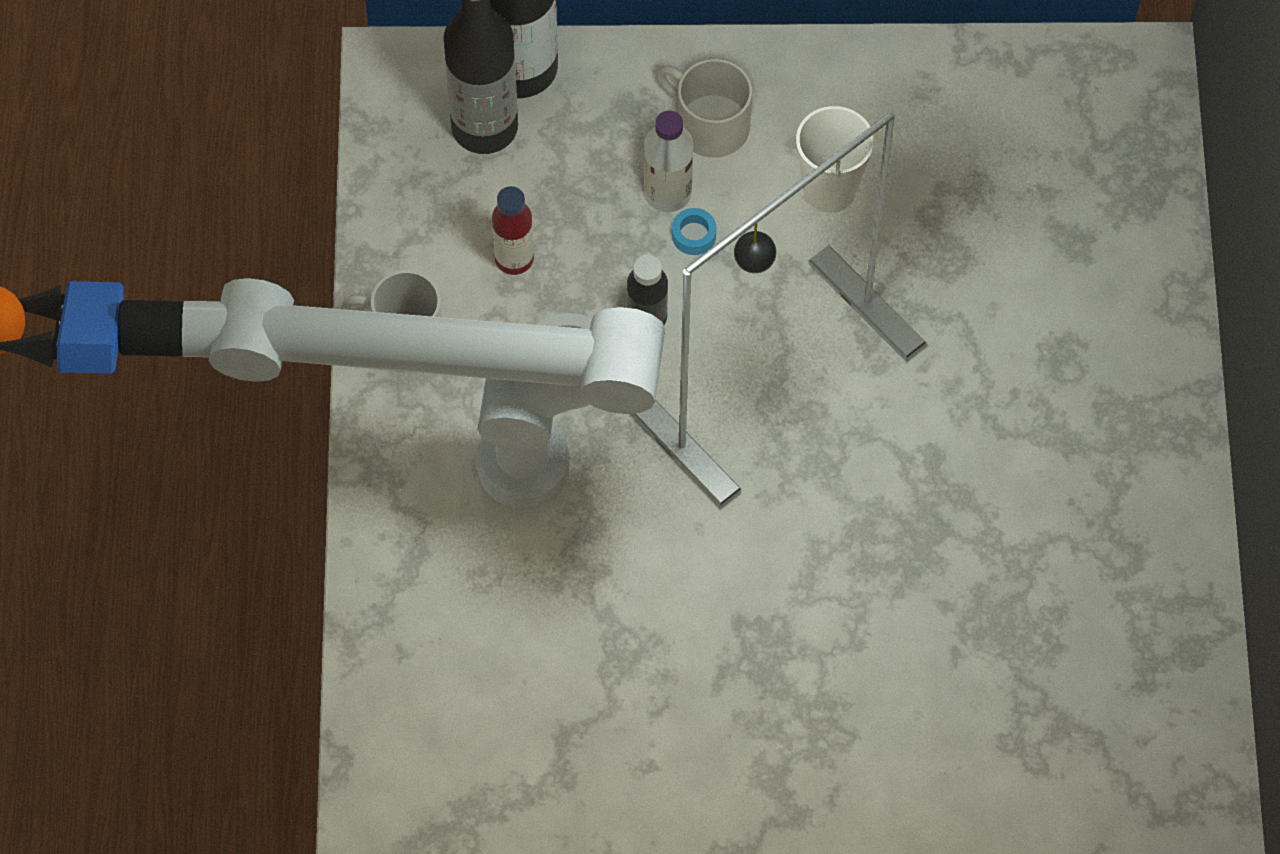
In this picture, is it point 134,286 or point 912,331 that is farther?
point 134,286

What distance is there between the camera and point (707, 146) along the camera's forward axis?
4.048 metres

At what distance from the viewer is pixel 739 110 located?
4091 millimetres

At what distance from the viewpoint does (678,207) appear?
13.234ft

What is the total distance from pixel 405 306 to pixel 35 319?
1.092m

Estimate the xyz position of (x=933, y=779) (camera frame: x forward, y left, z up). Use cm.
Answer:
(375.1, -30.4, -36.5)

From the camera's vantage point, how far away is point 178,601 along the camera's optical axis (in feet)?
15.496

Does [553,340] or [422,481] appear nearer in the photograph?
[553,340]

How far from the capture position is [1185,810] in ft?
12.259

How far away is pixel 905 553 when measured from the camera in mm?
3860

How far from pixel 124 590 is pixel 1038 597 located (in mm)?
1413

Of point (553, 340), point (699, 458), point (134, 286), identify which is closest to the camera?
point (553, 340)

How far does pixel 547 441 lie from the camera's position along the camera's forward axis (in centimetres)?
373.7

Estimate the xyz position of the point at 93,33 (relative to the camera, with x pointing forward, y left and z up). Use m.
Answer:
(5.096, 0.769, 0.554)

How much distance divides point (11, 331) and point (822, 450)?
873mm

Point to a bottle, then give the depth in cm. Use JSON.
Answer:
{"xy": [648, 288], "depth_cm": 389.0}

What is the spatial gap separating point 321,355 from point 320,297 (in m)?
1.205

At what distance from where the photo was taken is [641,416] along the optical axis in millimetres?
3916
